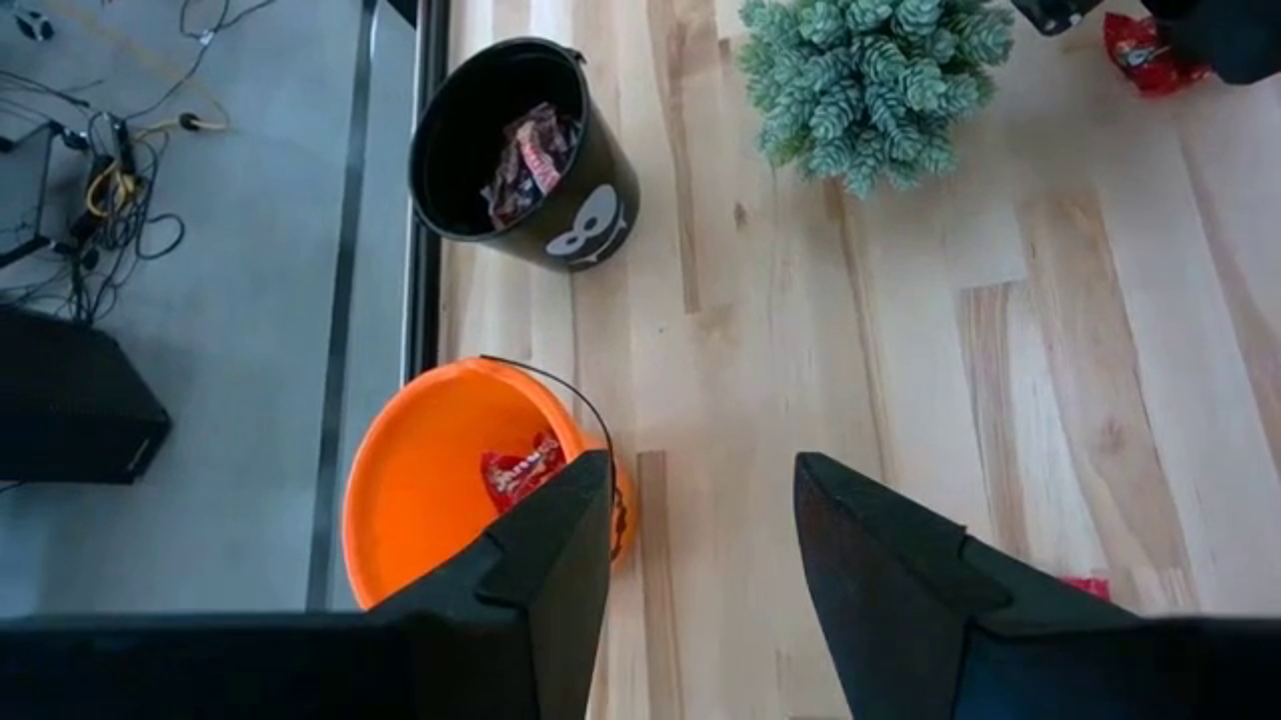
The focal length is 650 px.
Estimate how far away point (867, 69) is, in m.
0.326
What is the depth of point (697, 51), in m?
0.516
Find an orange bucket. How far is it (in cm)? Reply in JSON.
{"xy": [473, 409], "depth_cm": 40.9}
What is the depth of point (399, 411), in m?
0.390
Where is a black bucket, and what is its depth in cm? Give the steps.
Pixel: (523, 73)
Opposite edges: (423, 117), (635, 179)
Size in the image = sqrt((635 - 423)**2 + (179 - 117)**2) = 221 px
Physical size ~ 15.8 cm
Distance from the camera = focal length * physical size / size in the image = 650 * 15.8 / 221 = 46.5 cm
